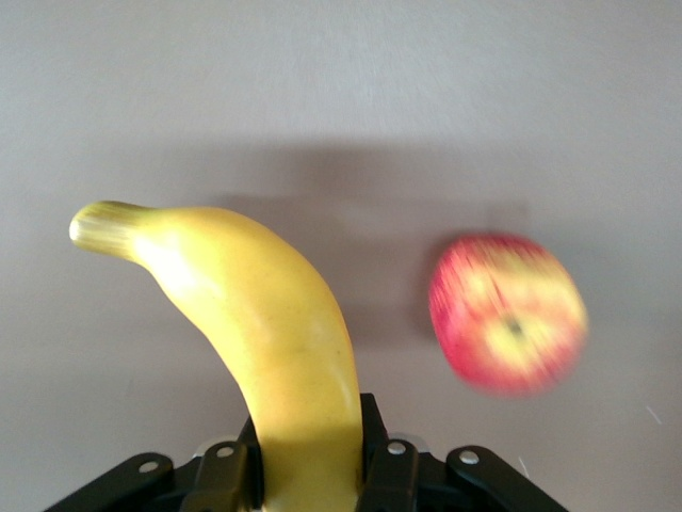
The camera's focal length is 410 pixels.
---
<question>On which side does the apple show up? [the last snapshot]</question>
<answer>Right.</answer>
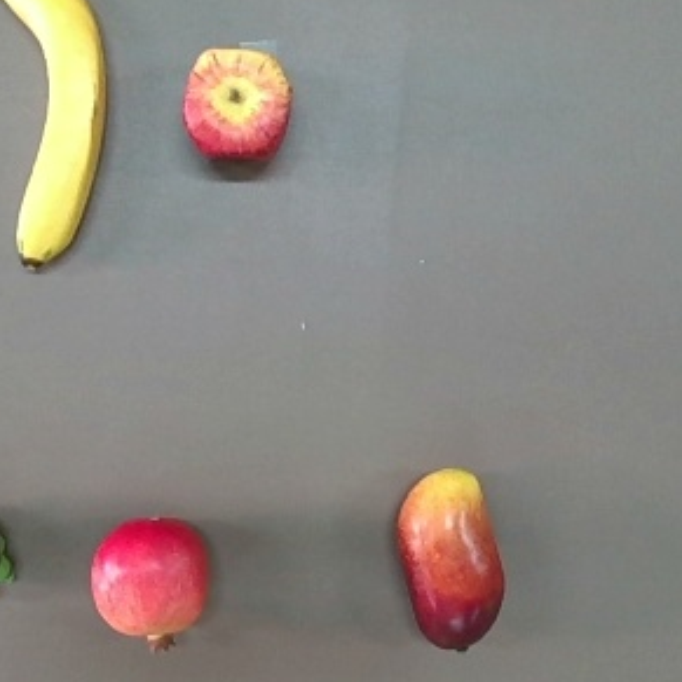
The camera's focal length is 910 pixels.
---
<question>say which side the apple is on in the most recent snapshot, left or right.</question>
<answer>Left.</answer>
